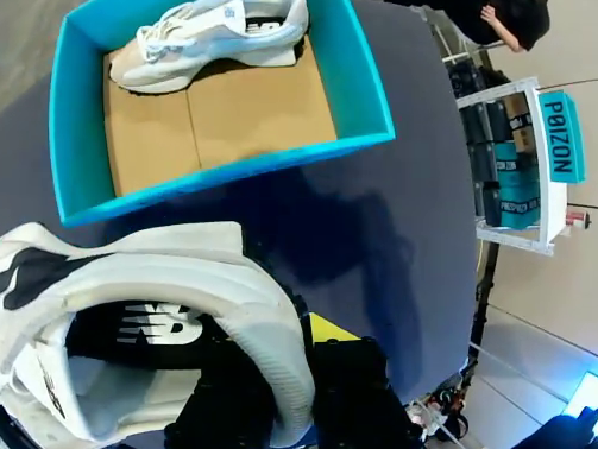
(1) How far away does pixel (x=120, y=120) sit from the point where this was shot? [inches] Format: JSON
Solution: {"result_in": 11.2}
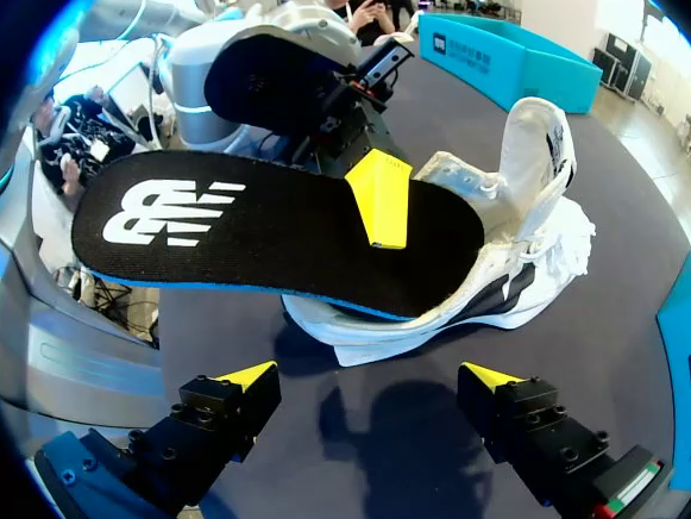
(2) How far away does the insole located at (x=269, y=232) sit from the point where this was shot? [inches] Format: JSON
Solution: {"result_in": 3.3}
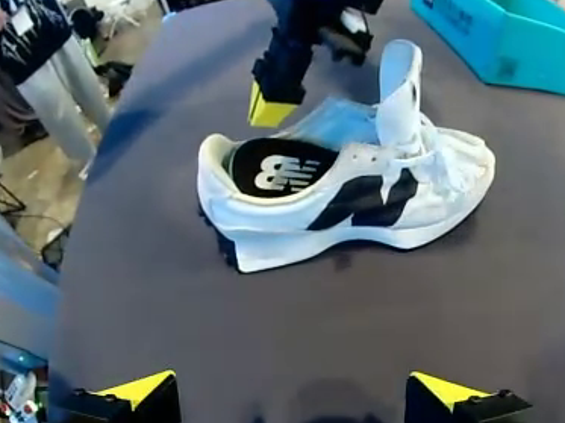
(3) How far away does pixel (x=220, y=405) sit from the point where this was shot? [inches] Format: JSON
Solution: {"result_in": 9.0}
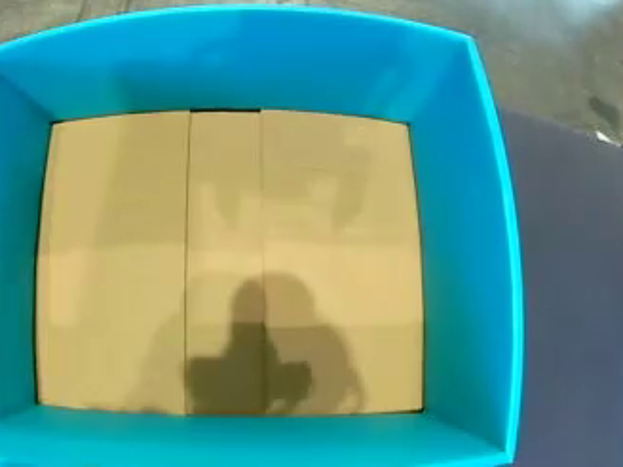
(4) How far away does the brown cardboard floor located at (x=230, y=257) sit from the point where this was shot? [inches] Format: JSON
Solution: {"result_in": 13.3}
